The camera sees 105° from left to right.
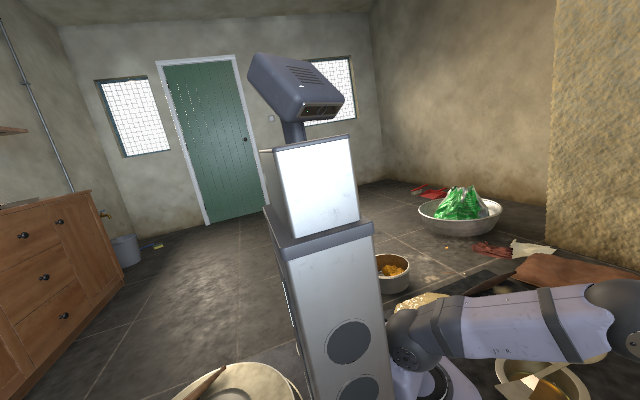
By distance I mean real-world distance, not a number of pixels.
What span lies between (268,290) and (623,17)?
83.87 inches

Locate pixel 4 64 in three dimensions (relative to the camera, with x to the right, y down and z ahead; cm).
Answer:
(-241.2, -103.6, 187.9)

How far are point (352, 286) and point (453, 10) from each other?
3.06 meters

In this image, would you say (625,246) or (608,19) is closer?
(608,19)

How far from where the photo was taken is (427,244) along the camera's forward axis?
1755 mm

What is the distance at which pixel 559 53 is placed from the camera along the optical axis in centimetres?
123.2

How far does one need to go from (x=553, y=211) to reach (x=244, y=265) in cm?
207.3

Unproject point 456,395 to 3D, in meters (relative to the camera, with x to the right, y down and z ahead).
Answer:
(0.258, 0.370, 0.465)

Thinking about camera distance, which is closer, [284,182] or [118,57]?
[284,182]

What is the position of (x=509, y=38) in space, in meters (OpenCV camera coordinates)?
(1.508, -1.285, 1.956)

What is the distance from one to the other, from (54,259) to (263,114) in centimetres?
263.6

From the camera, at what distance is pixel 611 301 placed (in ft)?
0.93

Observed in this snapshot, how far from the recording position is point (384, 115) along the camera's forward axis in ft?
12.48

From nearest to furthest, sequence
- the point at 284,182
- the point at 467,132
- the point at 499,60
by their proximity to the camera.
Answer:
the point at 284,182 < the point at 499,60 < the point at 467,132

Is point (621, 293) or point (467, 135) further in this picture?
point (467, 135)

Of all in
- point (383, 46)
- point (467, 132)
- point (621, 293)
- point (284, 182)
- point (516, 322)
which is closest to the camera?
point (284, 182)

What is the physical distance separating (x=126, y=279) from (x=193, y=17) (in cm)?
297.7

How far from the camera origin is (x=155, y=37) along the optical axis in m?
2.90

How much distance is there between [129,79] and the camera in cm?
295.8

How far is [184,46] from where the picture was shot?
3.00 meters

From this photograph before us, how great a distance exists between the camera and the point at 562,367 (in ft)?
2.25

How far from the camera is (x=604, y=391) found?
0.68 metres

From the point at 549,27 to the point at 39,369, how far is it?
11.826 feet
